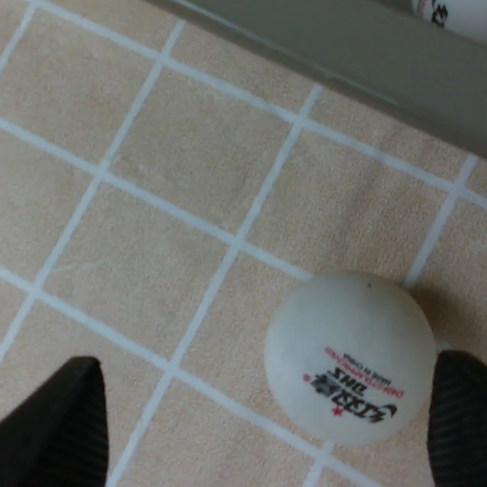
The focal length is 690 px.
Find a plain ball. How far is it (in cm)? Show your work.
Position in the image: (351, 351)
Edge pixels: (336, 443), (362, 272)
Apparent size = sqrt((362 - 336)^2 + (443 - 272)^2) = 173 px
True size: about 3.8 cm
Depth = focal length * true size / apparent size = 690 * 3.8 / 173 = 15.2 cm
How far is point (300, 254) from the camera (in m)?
0.192
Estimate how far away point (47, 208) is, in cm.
20.9
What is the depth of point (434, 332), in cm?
18.2
